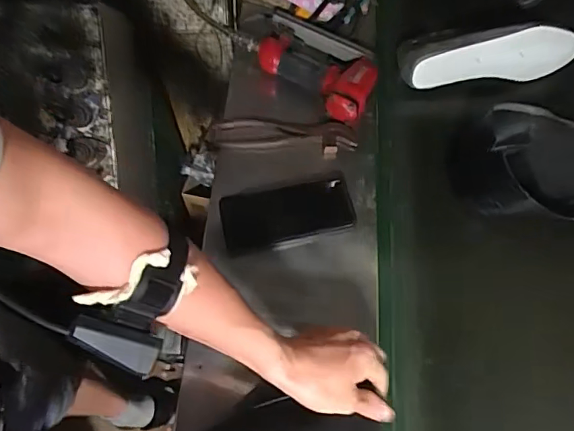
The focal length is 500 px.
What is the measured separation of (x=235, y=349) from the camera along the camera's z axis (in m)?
0.43

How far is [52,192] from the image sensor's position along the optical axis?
0.34 m

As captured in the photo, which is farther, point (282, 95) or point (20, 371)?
point (282, 95)

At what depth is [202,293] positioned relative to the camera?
0.42 metres

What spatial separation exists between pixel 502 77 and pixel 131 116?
0.71 meters

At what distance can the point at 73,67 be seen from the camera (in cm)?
83.2

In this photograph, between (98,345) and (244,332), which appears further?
(244,332)

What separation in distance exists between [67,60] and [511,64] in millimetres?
708

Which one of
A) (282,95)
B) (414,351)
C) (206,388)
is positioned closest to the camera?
(414,351)

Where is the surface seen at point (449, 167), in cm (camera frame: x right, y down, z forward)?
(22.7, -6.8, 69.7)

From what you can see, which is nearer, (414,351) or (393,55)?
(414,351)

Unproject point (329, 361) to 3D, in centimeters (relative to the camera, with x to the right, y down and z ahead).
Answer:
(3.8, 13.3, 45.0)

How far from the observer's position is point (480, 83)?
779mm

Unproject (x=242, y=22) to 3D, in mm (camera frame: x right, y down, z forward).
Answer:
(-78, -335, 863)

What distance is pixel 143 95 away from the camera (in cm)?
101.3

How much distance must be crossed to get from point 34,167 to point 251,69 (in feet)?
1.66

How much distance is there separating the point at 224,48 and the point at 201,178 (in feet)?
1.04

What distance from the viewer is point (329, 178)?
65.4 cm

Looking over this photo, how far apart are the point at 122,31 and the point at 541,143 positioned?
0.72 metres

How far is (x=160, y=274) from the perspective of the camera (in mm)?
370

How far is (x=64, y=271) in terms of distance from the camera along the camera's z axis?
14.81 inches

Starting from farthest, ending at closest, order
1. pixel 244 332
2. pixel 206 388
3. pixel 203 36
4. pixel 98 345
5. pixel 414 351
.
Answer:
pixel 203 36 → pixel 206 388 → pixel 414 351 → pixel 244 332 → pixel 98 345

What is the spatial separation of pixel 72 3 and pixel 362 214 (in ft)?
1.94
